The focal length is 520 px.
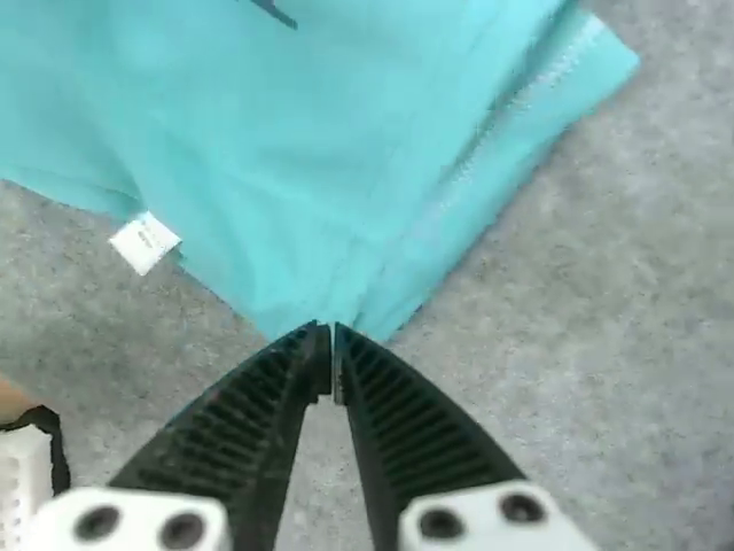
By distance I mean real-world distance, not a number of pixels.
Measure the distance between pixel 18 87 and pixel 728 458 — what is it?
0.985 ft

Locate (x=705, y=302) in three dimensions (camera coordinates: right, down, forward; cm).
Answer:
(12.6, 1.2, 19.0)

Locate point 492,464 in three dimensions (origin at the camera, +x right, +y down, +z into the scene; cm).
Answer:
(2.2, 3.2, 8.6)

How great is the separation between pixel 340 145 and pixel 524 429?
13.7cm

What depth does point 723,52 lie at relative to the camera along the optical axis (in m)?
0.160

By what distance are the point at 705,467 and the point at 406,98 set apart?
0.642ft

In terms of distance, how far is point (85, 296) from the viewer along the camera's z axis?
7.84 inches

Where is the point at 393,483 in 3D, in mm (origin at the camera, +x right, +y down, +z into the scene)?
(5, 35, 84)

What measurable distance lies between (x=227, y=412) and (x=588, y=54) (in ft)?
0.468

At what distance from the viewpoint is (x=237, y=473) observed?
0.280 feet

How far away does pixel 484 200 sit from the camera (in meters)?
0.171

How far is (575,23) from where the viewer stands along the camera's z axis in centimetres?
15.4

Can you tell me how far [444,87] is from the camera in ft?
0.533

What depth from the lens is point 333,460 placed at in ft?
0.736

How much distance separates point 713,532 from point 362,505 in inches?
6.21

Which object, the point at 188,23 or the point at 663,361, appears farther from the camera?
the point at 663,361

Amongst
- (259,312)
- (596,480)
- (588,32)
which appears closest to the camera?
(588,32)

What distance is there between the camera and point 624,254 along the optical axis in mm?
185

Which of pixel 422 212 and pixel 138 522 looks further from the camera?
pixel 422 212

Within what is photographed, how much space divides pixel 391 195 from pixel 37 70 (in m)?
0.120

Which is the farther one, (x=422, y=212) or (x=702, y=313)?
(x=702, y=313)

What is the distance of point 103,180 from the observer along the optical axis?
0.594ft

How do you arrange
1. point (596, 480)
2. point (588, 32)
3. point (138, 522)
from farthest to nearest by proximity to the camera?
1. point (596, 480)
2. point (588, 32)
3. point (138, 522)
